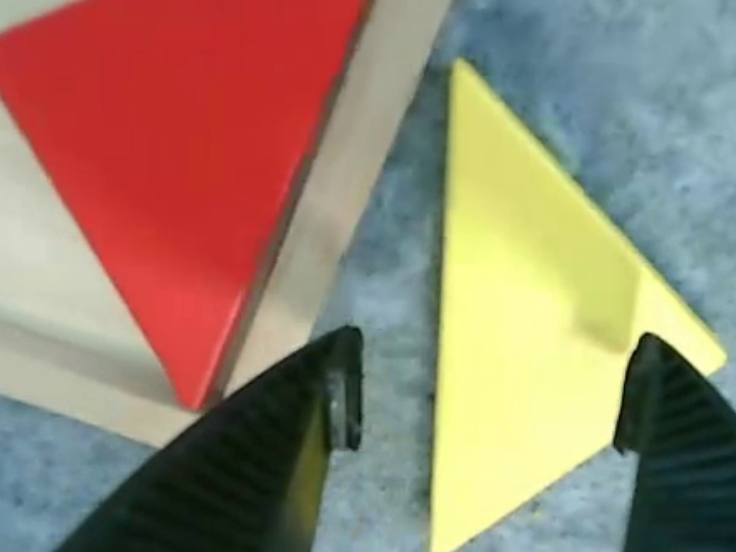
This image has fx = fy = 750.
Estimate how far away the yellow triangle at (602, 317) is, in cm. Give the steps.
True size ≈ 4.5 cm
Edge pixels: (442, 310), (701, 322)
Apparent size = √((701 − 442)² + (322 − 310)²) = 259 px
Distance = focal length × true size ÷ apparent size = 750 × 4.5 ÷ 259 = 13.0 cm
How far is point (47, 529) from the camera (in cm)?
15.3
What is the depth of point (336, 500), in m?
0.151
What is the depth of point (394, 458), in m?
0.147
